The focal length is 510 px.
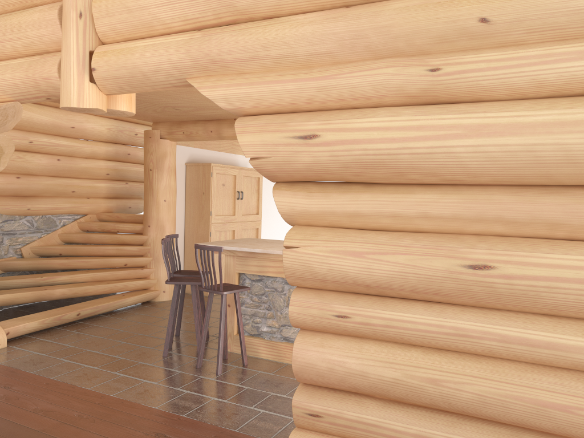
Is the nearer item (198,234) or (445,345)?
(445,345)

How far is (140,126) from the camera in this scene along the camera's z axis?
32.4 ft

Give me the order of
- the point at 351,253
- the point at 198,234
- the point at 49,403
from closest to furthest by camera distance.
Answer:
1. the point at 351,253
2. the point at 49,403
3. the point at 198,234

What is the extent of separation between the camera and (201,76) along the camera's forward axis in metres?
4.09

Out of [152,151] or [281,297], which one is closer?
[281,297]

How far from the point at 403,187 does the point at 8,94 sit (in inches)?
166

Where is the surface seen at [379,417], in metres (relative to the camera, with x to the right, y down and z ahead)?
(0.58, 1.32, 3.38)

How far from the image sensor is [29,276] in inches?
293

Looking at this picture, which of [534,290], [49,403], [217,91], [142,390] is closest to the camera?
[534,290]

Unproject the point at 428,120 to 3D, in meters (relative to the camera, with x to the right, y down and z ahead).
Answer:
(0.85, -0.62, 3.16)

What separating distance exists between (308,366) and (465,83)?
2155 millimetres

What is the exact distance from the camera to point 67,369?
5.21m

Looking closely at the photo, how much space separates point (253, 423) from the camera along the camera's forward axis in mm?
4093

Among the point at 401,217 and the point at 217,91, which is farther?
the point at 217,91

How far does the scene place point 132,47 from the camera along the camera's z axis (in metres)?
4.33

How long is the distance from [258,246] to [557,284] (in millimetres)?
3600

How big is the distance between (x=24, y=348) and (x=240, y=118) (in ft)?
13.3

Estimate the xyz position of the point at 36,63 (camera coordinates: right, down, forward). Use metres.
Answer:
(-2.48, -1.51, 4.90)

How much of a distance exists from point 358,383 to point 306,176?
1475mm

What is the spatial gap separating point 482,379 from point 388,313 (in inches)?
26.7

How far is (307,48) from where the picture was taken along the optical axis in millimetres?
3574

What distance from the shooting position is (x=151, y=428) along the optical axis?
3.95 m

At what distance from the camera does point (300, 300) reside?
3648 millimetres
